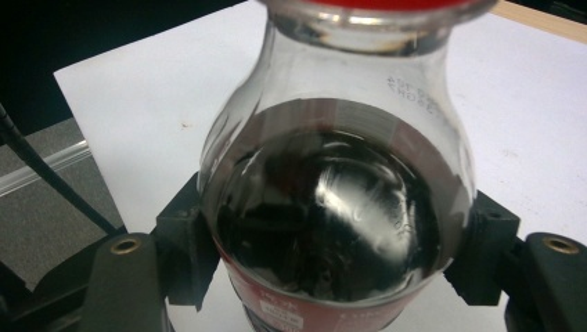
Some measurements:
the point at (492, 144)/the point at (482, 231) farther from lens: point at (492, 144)
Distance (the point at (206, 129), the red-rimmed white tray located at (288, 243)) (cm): no red-rimmed white tray in this image
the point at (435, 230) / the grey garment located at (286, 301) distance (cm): no grey garment visible
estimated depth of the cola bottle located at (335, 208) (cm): 6.6
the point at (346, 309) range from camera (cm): 6.4
